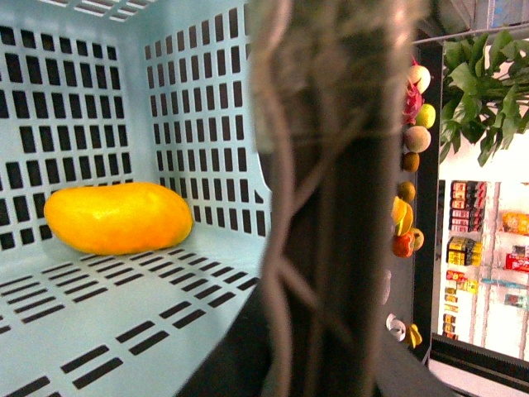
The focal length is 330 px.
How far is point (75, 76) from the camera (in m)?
0.282
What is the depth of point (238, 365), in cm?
6.2
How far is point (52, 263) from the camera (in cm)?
27.4
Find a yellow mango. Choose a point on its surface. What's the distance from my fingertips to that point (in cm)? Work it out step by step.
Where the fingertips would meet: at (297, 262), depth: about 10.2 cm
Yellow mango: at (115, 216), depth: about 27.6 cm
Forward = object depth - fingertip depth = 27.6 - 10.2 = 17.4 cm
Right of the fingertips: about -13.5 cm
Down from the fingertips: about -0.7 cm
Straight-line distance = sqrt(forward^2 + right^2 + down^2) = sqrt(17.4^2 + (-13.5)^2 + (-0.7)^2) = 22.0 cm
